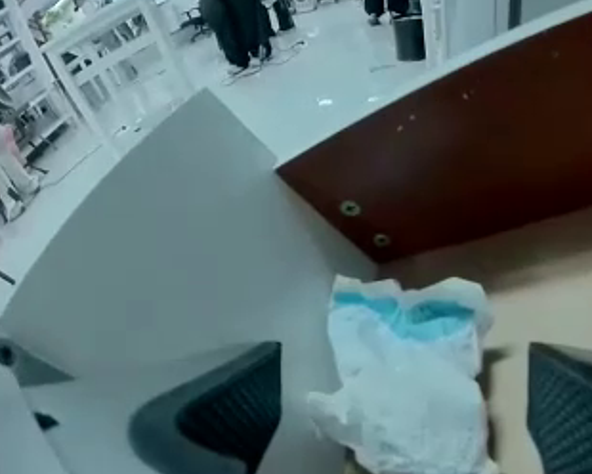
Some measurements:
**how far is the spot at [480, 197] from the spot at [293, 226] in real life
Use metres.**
approx. 0.099 metres

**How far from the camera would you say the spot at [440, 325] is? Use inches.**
approx. 4.0 inches

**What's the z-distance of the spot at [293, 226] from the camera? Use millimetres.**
approx. 158 millimetres

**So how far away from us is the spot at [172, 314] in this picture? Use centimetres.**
approx. 10.9 centimetres

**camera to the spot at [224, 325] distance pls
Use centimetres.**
approx. 12.0 centimetres

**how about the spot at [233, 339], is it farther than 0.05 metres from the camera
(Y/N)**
Y

